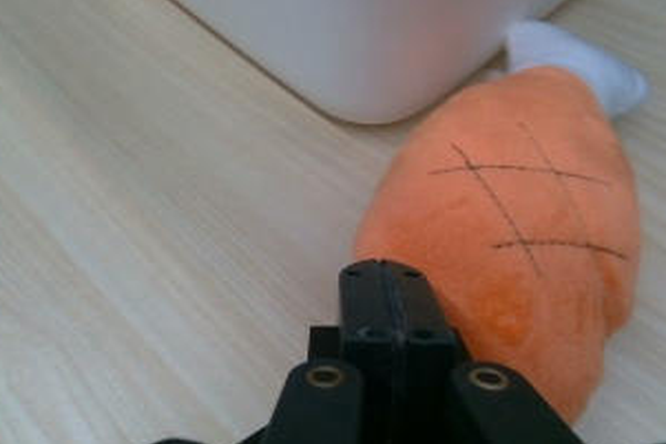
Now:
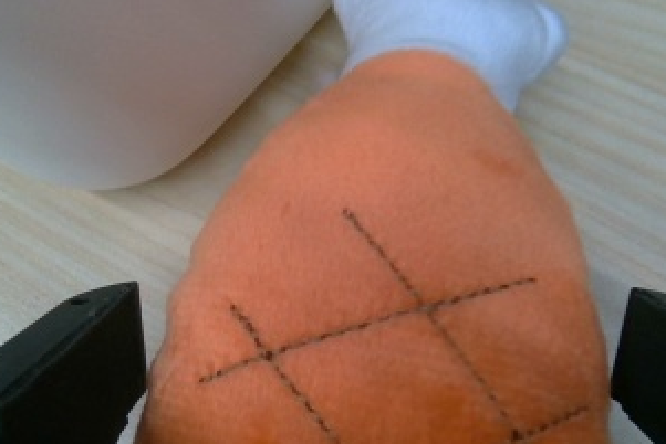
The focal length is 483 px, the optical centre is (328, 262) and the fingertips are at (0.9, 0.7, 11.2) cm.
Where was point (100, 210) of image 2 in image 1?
[344, 140]
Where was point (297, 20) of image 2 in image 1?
[485, 49]
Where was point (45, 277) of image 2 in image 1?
[308, 173]
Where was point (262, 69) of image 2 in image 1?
[463, 73]
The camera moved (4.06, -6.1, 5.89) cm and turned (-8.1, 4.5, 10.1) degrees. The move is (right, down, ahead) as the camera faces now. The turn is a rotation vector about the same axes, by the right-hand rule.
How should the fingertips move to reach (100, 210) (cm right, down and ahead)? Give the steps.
Same point in image 1: (344, 140)
Lens distortion: small
With the camera's turn undone = (344, 140) rotated by (8.1, -4.5, -10.1) degrees = (277, 67)
Parallax in x = 277 - 100 = 177 px
Pixels from centre = 277 - 328 = -51 px
Depth = (focal length * move right - pixels from centre * move ahead) / parallax = (483 * 4.06 - (-51) * 5.89) / 177 = (1960.98 - (-300.39)) / 177 = 2261.37 / 177 = 12.8 cm
Right of the camera = (x - centre x) * depth / focal length = (100 - 328) * 12.8 / 483 = -6.0 cm
Down from the camera = (y - centre y) * depth / focal length = (210 - 262) * 12.8 / 483 = -1.4 cm
From the fingertips = (right, down, depth) - fingertips = (-6.0, -1.4, 12.8) - (0.9, 0.7, 11.2) = (-6.9, -2.1, 1.6) cm
Would the fingertips close on that exact spot? no
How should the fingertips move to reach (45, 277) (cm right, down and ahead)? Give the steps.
Same point in image 1: (308, 173)
Lens distortion: small
With the camera's turn undone = (308, 173) rotated by (8.1, -4.5, -10.1) degrees = (246, 108)
Parallax in x = 246 - 45 = 201 px
Pixels from centre = 246 - 328 = -82 px
Depth = (focal length * move right - pixels from centre * move ahead) / parallax = (483 * 4.06 - (-82) * 5.89) / 201 = (1960.98 - (-482.98)) / 201 = 2443.96 / 201 = 12.2 cm
Right of the camera = (x - centre x) * depth / focal length = (45 - 328) * 12.2 / 483 = -7.1 cm
Down from the camera = (y - centre y) * depth / focal length = (277 - 262) * 12.2 / 483 = 0.4 cm
From the fingertips = (right, down, depth) - fingertips = (-7.1, 0.4, 12.2) - (0.9, 0.7, 11.2) = (-8.0, -0.3, 1.0) cm
Would the fingertips close on that exact spot? no
